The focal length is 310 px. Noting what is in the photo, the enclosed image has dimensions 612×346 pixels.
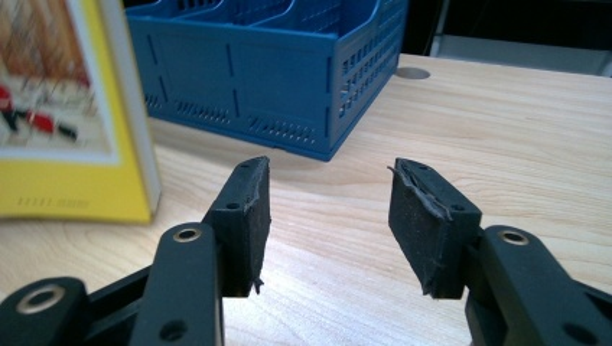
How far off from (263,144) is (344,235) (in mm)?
120

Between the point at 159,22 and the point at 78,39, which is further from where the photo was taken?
the point at 159,22

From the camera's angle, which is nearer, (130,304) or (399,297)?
(130,304)

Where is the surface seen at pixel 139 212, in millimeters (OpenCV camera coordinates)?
(-103, 25, 193)

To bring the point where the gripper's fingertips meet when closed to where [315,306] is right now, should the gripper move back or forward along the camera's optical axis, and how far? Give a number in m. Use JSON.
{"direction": "forward", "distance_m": 0.040}

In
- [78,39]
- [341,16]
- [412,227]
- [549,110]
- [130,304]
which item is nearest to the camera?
[130,304]

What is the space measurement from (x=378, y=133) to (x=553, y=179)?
13.6 centimetres

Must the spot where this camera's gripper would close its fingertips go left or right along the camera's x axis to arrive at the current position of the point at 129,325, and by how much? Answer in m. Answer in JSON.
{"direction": "left", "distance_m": 0.044}

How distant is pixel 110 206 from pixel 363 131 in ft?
0.68

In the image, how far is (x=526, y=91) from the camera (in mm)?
365

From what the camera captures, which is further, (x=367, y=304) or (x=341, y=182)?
(x=341, y=182)

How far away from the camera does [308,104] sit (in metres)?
0.23

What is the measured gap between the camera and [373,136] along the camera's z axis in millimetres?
285

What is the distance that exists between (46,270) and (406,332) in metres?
0.19

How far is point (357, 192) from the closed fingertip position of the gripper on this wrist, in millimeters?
113

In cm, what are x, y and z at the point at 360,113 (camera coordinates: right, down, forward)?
(5.3, -5.8, 30.4)

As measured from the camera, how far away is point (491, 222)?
19.7 centimetres

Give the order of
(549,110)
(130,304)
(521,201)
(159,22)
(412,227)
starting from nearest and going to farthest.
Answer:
(130,304), (412,227), (521,201), (159,22), (549,110)

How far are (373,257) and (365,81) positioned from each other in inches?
7.25

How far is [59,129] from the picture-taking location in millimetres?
169

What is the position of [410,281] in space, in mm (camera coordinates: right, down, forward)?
(55, 57, 163)

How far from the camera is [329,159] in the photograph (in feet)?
0.83

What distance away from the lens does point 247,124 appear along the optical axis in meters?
0.27

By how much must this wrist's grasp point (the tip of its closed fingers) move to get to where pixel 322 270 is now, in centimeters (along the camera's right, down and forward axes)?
(0.0, 4.6, 5.7)

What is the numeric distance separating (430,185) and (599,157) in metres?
0.27

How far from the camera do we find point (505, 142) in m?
0.28

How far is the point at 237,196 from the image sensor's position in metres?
0.08
